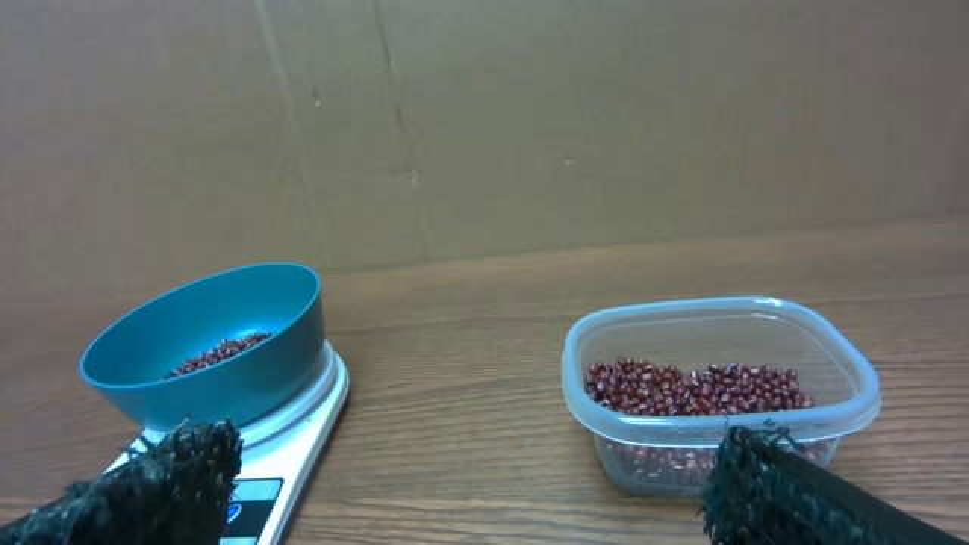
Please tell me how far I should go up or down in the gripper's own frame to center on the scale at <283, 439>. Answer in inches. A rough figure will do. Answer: down by 7 inches
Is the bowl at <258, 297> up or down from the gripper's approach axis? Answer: down
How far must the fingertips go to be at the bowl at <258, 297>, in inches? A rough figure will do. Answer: around 16 inches
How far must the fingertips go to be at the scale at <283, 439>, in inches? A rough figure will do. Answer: around 12 inches
